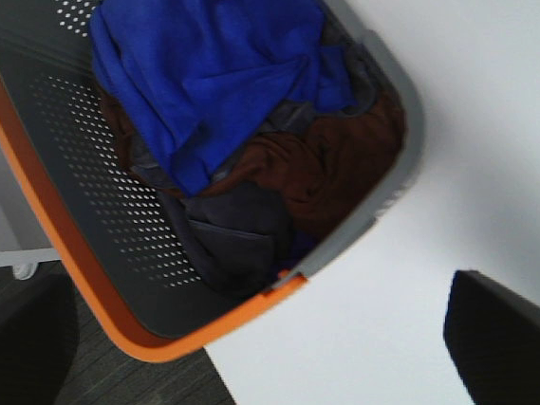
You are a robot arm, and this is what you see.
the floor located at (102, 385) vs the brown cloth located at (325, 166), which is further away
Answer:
The floor is the farther one.
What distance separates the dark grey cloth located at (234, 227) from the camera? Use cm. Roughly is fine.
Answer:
About 43 cm.
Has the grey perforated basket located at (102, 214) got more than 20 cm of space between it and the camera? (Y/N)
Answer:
Y
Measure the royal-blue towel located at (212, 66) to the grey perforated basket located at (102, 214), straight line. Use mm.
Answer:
Around 176 mm.
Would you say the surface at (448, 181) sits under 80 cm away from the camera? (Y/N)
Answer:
Y
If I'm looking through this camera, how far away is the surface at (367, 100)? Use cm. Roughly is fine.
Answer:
The camera is 40 cm from the surface at (367, 100).
